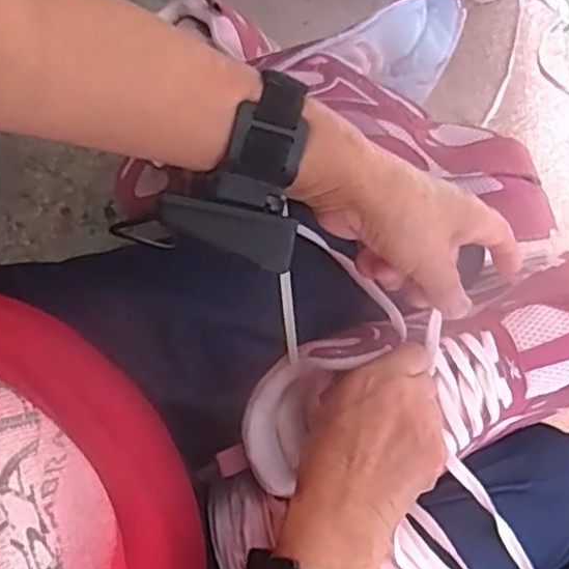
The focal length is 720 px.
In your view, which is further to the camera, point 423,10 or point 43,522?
point 423,10

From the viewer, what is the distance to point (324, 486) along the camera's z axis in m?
0.38

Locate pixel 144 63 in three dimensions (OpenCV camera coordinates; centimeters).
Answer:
(-6.0, -9.5, 31.1)

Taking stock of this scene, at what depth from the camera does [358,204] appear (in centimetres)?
34.9

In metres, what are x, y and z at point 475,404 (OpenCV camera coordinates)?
(0.118, 0.074, 0.438)

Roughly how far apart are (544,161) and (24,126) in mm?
818

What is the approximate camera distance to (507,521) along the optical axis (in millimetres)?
453

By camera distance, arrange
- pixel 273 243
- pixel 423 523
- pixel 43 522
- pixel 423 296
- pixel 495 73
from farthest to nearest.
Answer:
pixel 495 73 > pixel 423 523 > pixel 423 296 > pixel 273 243 > pixel 43 522

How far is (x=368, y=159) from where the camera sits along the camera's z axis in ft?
1.13

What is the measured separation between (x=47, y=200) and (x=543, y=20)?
29.53 inches

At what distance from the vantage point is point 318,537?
0.36m

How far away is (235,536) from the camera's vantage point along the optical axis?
1.524 feet

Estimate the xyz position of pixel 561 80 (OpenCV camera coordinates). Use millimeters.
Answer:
(399, -294, 1006)

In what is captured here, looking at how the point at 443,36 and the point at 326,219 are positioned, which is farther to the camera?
the point at 443,36

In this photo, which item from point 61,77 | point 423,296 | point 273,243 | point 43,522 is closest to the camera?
point 43,522

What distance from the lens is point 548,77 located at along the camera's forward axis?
1001 millimetres

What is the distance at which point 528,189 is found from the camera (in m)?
0.48

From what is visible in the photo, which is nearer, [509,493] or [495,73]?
[509,493]

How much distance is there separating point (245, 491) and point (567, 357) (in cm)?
22.7

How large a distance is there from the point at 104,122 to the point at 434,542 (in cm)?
31.5

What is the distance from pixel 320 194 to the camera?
356mm

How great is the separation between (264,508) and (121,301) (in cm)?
16.1

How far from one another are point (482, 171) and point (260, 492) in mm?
263
